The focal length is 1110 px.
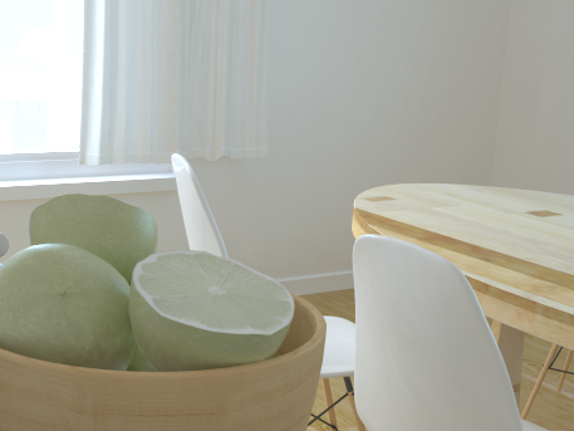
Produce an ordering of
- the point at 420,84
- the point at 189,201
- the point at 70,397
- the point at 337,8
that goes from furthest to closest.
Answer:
1. the point at 420,84
2. the point at 337,8
3. the point at 189,201
4. the point at 70,397

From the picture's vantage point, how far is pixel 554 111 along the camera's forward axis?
4928mm

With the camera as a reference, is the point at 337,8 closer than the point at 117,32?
No

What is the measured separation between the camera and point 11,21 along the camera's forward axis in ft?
12.6

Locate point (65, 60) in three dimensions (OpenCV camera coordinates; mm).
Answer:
(-795, -555, 3986)

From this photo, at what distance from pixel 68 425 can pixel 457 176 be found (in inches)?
185

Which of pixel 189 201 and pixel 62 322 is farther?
pixel 189 201

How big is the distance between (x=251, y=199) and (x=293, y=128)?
0.33m

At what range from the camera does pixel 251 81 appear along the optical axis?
4.26 m

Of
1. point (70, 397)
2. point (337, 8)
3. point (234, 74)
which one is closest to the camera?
point (70, 397)

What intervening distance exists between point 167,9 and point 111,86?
0.34m

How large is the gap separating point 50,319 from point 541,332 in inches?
65.1

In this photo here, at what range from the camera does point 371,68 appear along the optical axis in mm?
4697

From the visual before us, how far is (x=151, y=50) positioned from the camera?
12.9ft

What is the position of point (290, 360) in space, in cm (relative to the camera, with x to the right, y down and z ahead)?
(0, 7, 56)

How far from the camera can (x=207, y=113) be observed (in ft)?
13.6

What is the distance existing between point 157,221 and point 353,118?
1.00m

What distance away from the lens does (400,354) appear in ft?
5.86

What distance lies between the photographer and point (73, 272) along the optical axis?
561mm

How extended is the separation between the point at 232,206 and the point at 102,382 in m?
3.91

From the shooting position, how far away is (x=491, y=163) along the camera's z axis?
524cm

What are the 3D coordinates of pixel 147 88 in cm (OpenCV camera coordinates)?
(-50, -45, 396)

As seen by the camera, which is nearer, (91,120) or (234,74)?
(91,120)
